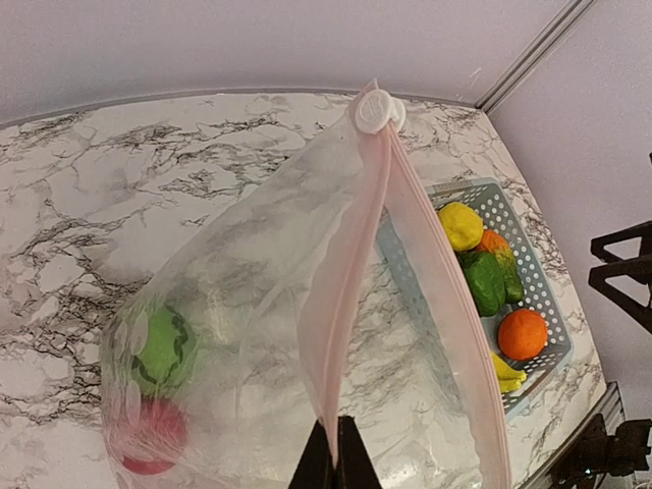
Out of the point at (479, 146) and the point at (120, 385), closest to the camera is the point at (120, 385).
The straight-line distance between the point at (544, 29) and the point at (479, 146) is 0.315 meters.
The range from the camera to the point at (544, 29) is 0.529 meters.
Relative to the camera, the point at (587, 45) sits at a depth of 0.484 meters.
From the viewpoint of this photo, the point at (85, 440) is 0.242 meters away.
